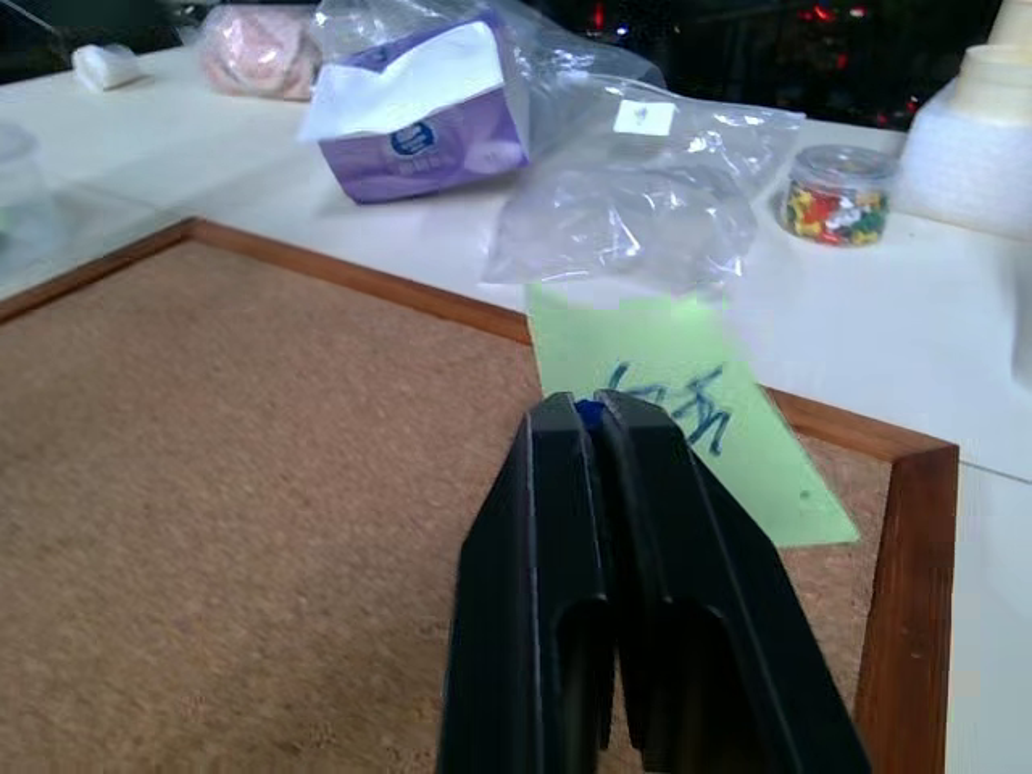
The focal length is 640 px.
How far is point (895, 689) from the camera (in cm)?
15.0
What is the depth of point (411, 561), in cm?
18.4
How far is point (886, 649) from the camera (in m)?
0.159
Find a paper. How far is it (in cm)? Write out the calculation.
Pixel: (650, 120)
Edge pixels: (615, 116), (672, 120)
Size in pixels = √((672 - 615)² + (120 - 116)²) = 57 px
True size ≈ 3.9 cm
Distance = focal length · true size / size in pixels = 640 · 3.9 / 57 = 43.8 cm
